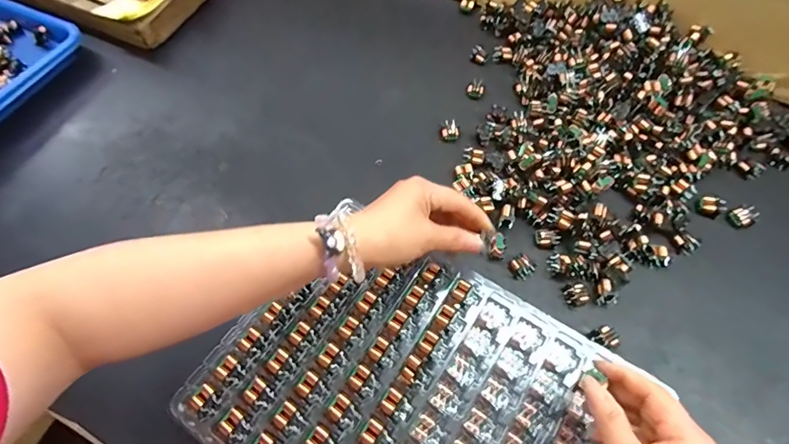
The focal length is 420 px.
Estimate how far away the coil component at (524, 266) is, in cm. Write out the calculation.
Endpoints: (513, 257), (531, 275)
Actual span ≈ 2.5 cm
Apparent span = √((531 - 513)² + (275 - 257)²) = 25 px
Distance from the camera = focal length · actual span / apparent span = 420 · 2.5 / 25 = 42.0 cm
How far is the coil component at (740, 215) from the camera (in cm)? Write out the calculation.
Endpoints: (728, 222), (759, 211)
Actual span ≈ 3.4 cm
Apparent span = √((759 - 728)² + (222 - 211)²) = 33 px
Distance from the camera = focal length · actual span / apparent span = 420 · 3.4 / 33 = 43.3 cm
